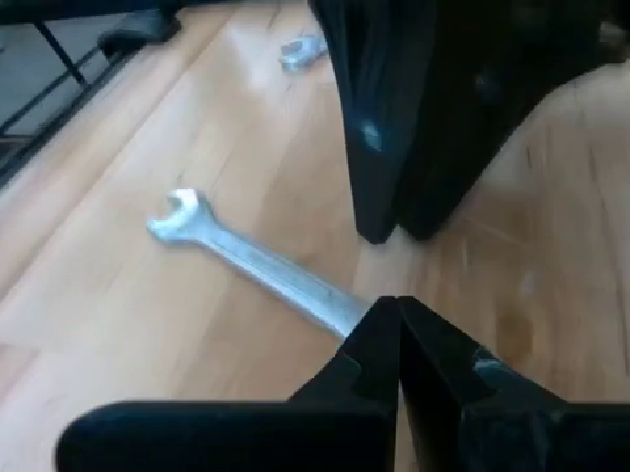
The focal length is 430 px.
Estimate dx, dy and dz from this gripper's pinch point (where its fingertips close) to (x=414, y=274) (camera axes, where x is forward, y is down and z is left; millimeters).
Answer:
(25, -7, -10)

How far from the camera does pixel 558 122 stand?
160 millimetres

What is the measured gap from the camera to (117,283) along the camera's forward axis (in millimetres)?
161

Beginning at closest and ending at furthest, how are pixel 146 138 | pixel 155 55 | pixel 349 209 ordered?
1. pixel 349 209
2. pixel 146 138
3. pixel 155 55

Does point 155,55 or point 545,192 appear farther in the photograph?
point 155,55

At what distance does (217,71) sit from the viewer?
0.25 meters

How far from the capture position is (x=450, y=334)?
7.9 cm

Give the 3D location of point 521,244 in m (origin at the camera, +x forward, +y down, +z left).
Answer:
(0.129, 0.003, -0.066)

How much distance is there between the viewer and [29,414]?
0.14m

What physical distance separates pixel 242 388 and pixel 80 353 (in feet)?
0.20

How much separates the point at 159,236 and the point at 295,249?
5.7 cm

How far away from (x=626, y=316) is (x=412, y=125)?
79mm

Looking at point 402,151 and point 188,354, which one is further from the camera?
point 188,354

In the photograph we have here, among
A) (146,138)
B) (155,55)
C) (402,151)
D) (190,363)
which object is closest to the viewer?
(402,151)

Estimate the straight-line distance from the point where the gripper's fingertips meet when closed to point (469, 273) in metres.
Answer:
0.03

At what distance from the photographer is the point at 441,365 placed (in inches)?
2.65

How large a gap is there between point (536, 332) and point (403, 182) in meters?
0.06

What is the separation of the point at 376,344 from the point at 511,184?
100mm

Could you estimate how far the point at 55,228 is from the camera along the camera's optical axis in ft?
0.62

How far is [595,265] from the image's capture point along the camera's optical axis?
11.8cm

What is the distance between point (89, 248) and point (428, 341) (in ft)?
0.49

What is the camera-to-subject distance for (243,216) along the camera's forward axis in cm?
16.8

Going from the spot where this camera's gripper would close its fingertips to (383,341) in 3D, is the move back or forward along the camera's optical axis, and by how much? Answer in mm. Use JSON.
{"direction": "back", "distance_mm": 31}

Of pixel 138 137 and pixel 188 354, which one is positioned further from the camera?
pixel 138 137

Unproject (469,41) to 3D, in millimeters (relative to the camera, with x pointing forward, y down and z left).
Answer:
(84, -40, -32)

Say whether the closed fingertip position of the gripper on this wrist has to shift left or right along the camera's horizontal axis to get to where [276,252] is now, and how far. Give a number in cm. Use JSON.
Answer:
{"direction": "left", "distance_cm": 3.5}

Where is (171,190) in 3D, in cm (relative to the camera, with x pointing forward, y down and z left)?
(18.9, -1.9, 6.1)
